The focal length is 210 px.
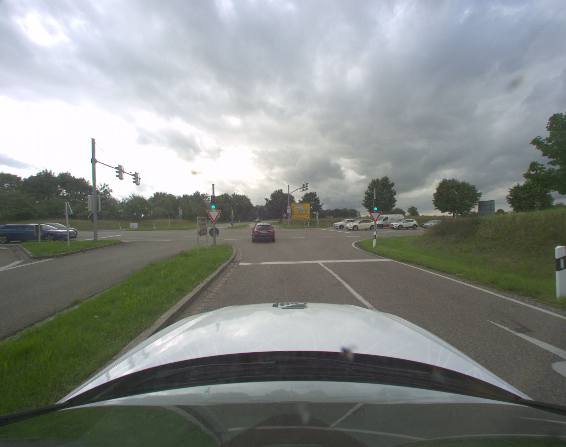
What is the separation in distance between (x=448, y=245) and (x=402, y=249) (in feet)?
7.36

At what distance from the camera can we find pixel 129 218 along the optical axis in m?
55.7

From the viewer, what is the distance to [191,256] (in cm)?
894

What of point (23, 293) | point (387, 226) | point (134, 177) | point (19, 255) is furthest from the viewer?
point (387, 226)

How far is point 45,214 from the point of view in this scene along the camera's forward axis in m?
44.5

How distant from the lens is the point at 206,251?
1076cm

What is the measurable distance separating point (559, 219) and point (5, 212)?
64.9 m

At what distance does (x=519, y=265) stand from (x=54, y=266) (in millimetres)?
16811

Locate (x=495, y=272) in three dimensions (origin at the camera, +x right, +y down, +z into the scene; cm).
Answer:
(635, 152, 645)

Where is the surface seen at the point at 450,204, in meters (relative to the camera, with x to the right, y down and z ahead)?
(38.38, -4.19, 49.72)

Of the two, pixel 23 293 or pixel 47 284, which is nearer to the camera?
pixel 23 293

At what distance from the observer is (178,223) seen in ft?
176

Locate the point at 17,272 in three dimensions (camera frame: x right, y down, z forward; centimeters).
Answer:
(-959, 178, 752)

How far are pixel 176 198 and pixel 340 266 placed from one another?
7975 centimetres

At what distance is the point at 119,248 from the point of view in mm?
13688

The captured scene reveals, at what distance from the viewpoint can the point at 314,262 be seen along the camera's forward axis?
8.30 meters

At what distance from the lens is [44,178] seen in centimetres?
5130

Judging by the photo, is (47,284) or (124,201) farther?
(124,201)

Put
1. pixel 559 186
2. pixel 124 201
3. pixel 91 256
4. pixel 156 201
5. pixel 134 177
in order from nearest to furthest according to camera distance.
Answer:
pixel 91 256, pixel 559 186, pixel 134 177, pixel 124 201, pixel 156 201

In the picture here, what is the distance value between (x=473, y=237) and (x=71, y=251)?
20723 millimetres

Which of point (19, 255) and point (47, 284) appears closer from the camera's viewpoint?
point (47, 284)

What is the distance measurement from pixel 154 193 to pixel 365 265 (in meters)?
80.5

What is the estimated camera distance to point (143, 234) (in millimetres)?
24419
